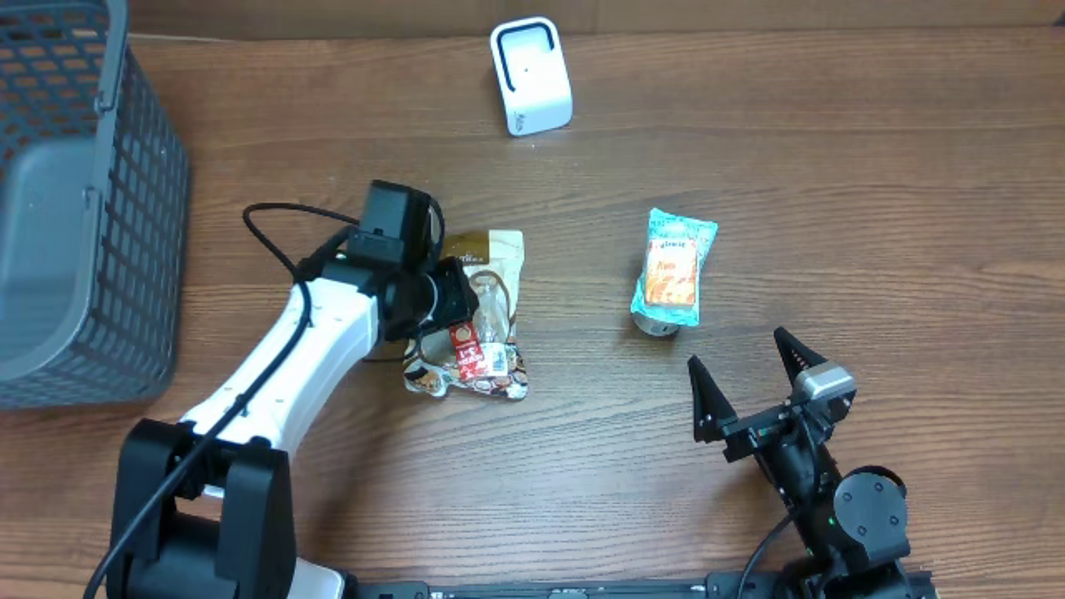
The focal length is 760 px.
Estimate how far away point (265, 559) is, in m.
0.436
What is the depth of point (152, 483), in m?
0.428
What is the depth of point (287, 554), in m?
0.471
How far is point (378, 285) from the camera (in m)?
0.591
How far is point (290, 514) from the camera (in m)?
0.462
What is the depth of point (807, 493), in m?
0.667
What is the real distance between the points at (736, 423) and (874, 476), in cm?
12.1
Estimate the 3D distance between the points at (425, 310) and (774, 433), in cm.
34.4
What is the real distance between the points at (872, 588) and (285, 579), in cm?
47.3
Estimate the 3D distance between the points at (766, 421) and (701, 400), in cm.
7.1
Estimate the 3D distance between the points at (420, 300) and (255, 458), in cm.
31.2
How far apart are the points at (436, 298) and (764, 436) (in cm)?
33.6
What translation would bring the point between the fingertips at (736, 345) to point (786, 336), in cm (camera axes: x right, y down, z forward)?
4.9, -0.8, -0.1
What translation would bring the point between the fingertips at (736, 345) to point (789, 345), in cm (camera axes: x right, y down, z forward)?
5.2, 0.0, -0.2
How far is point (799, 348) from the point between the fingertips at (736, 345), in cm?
5.9
